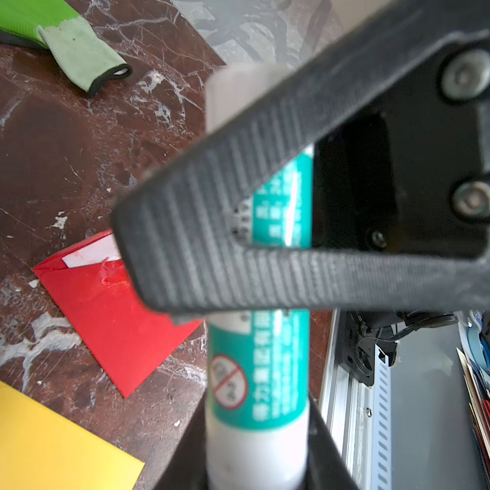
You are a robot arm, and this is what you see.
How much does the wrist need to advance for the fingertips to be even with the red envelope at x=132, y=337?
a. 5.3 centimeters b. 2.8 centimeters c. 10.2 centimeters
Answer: c
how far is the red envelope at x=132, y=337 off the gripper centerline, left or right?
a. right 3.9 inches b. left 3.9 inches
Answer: b
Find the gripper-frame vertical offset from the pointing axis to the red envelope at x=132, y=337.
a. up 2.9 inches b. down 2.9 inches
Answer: b
